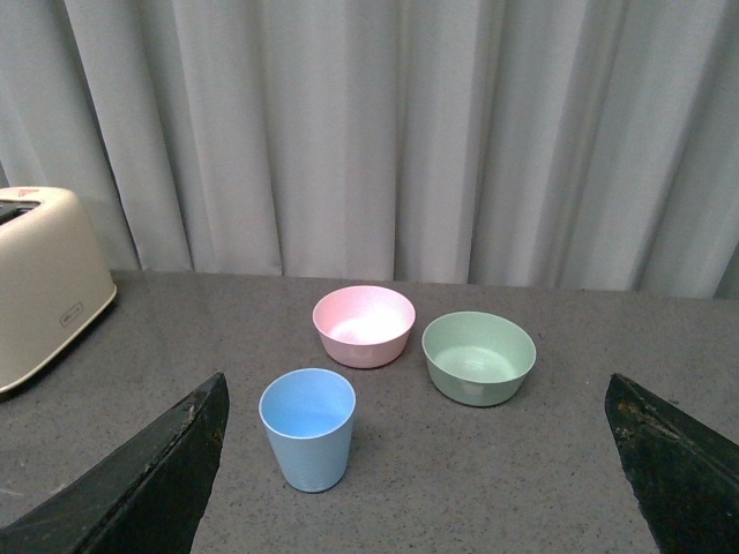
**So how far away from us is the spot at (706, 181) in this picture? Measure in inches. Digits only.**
24.2

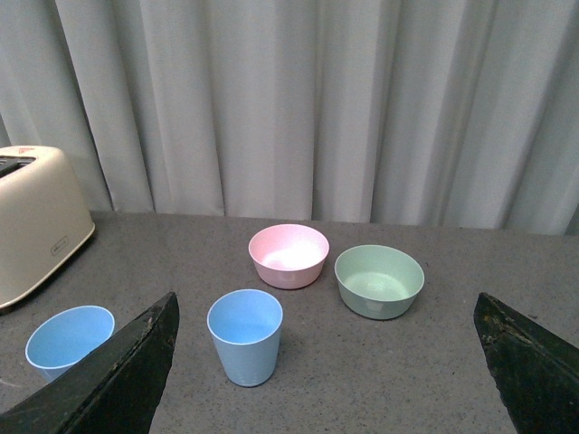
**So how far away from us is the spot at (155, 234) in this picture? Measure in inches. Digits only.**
25.4

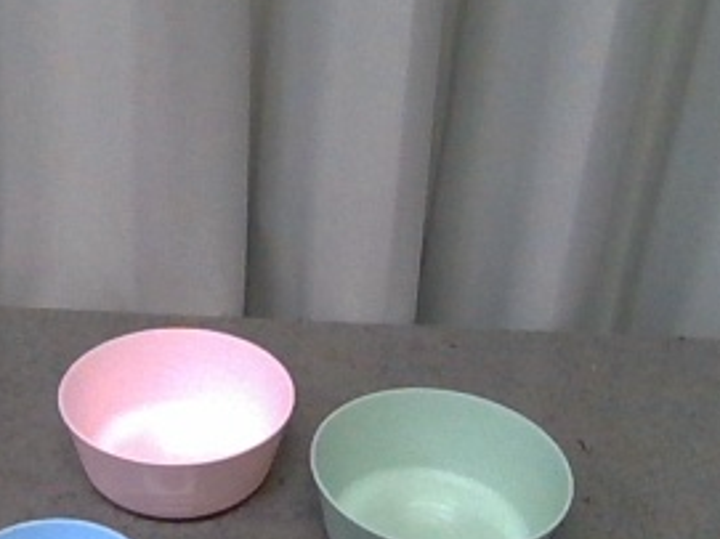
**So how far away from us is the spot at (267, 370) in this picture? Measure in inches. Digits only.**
22.0

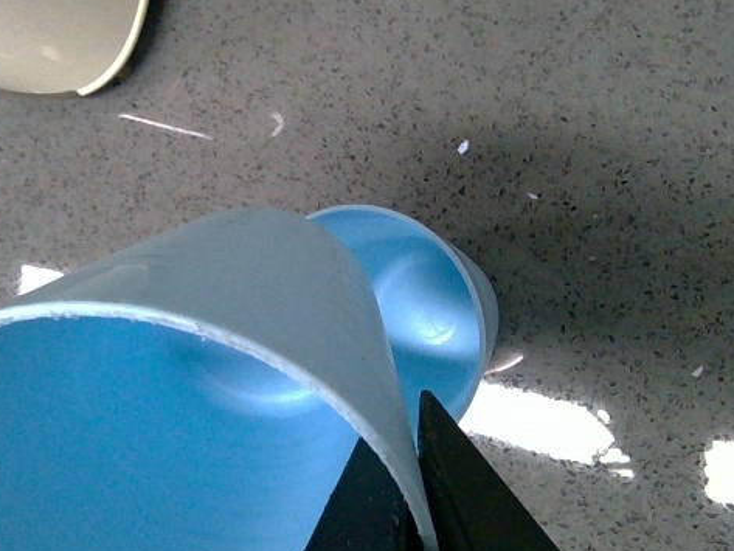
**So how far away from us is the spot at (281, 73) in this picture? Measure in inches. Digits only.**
11.0

